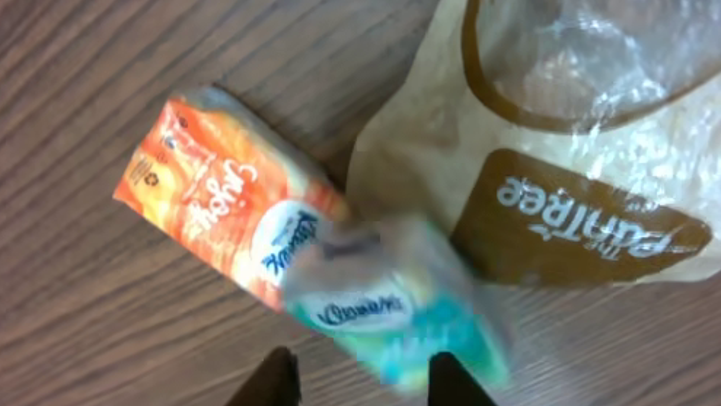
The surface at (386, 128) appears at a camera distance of 17.1cm.
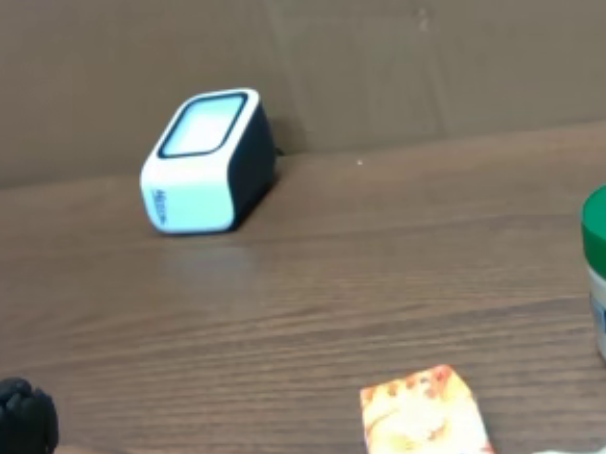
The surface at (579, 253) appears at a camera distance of 42.0cm.
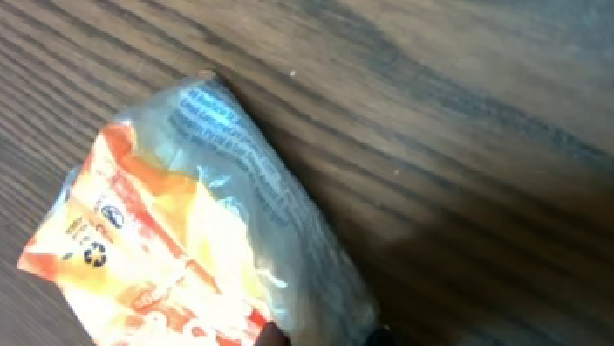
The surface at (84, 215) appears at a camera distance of 12.2cm.
